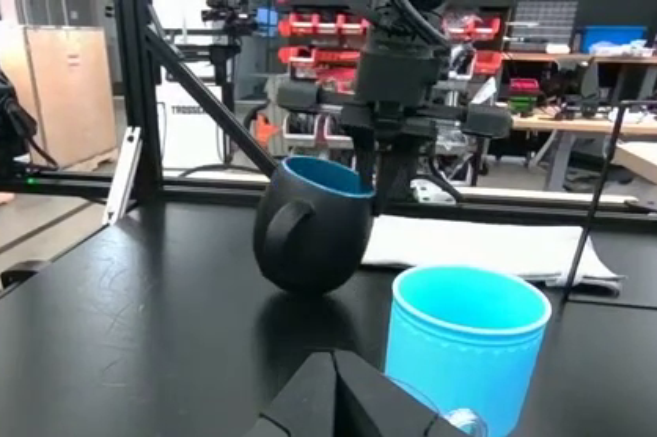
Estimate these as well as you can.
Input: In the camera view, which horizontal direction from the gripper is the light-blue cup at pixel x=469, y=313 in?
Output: right
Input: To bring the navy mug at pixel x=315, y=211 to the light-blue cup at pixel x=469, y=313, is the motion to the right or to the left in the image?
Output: right
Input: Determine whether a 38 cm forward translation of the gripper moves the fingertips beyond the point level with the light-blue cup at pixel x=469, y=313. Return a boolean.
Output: true
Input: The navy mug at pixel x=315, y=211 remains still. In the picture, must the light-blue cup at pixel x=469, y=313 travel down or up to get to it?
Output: up
